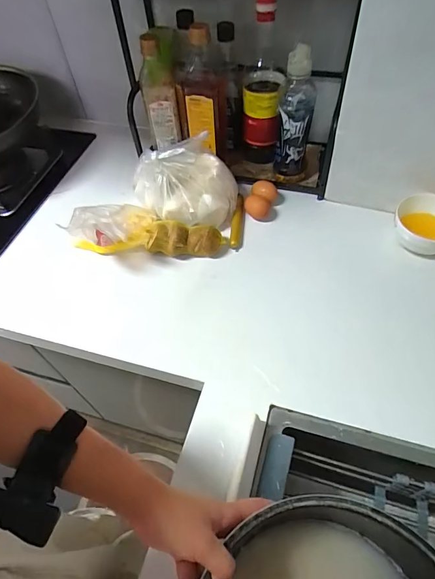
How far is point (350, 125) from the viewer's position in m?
0.644

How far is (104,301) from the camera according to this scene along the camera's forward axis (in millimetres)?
714

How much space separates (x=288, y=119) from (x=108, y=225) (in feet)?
1.213

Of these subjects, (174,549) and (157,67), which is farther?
(157,67)

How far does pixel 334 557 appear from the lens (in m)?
0.384

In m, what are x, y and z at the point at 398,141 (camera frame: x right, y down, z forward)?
(0.299, -0.245, 0.643)

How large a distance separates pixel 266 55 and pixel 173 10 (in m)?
0.184

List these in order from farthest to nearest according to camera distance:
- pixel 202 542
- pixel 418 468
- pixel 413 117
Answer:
pixel 413 117 → pixel 418 468 → pixel 202 542

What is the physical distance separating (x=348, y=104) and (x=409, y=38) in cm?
12.6

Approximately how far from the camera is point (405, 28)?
1.601 ft

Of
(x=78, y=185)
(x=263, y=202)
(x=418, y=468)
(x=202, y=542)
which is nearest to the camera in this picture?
(x=202, y=542)

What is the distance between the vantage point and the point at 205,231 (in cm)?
67.2

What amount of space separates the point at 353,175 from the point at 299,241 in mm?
156

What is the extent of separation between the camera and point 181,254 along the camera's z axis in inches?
27.45

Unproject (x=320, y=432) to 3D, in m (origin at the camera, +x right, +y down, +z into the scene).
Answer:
(0.139, 0.193, 0.506)

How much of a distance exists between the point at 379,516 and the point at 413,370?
0.355 metres

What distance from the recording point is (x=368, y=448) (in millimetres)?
493

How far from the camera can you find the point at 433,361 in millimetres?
618

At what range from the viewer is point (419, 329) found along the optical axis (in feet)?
2.076

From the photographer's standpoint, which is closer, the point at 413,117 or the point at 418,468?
the point at 418,468

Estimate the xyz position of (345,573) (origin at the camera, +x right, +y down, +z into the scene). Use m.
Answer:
(0.130, 0.289, 0.376)

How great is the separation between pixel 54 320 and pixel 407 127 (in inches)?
28.04

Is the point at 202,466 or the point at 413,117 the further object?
the point at 413,117
